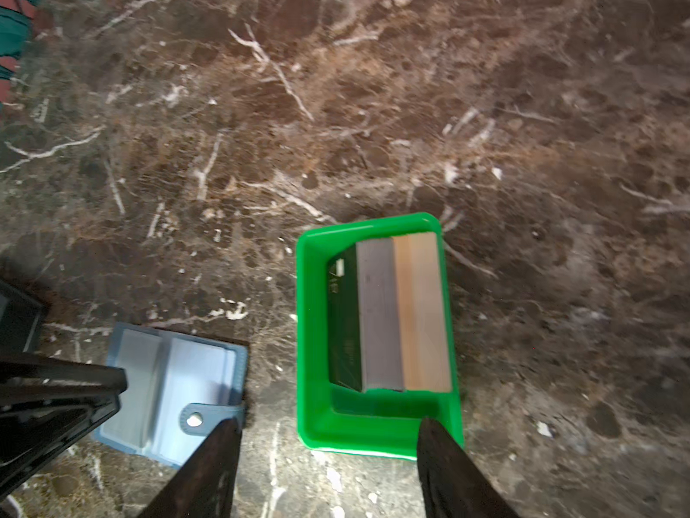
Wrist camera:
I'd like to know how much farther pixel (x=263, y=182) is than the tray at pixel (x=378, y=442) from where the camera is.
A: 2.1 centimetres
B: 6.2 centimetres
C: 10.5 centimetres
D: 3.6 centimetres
C
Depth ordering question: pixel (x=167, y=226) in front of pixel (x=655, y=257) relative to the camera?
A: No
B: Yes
A
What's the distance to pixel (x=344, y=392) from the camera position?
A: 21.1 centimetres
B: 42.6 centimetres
A
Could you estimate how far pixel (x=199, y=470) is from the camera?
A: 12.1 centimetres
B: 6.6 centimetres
B
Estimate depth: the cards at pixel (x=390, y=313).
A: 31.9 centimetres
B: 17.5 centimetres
B
